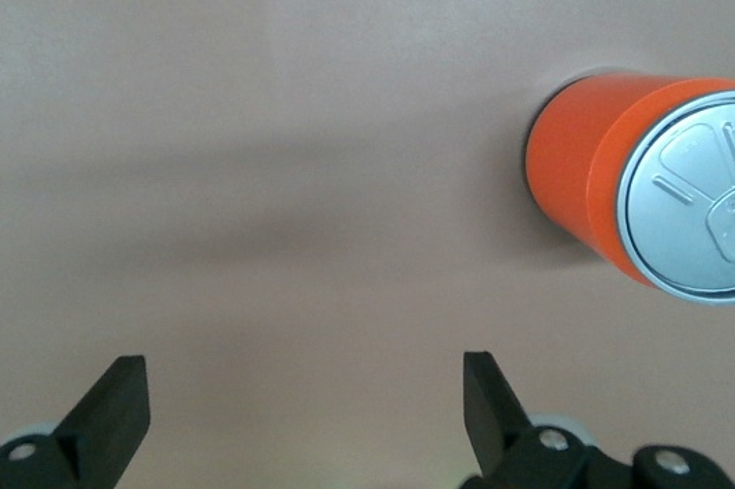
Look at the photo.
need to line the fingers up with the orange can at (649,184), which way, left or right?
From what I can see, right.
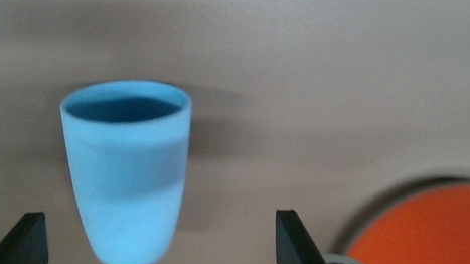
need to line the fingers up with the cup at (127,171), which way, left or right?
From what I can see, left.
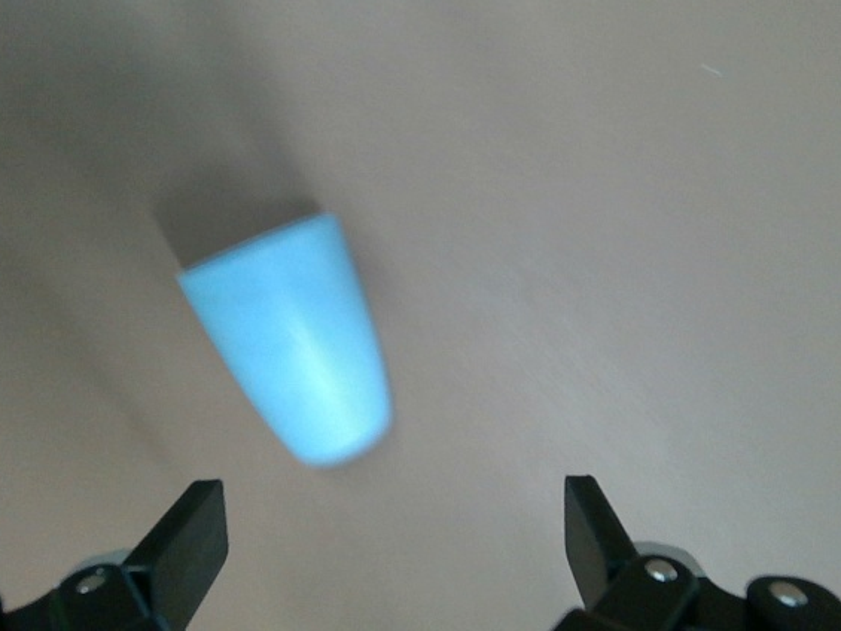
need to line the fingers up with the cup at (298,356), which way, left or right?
From what I can see, left.
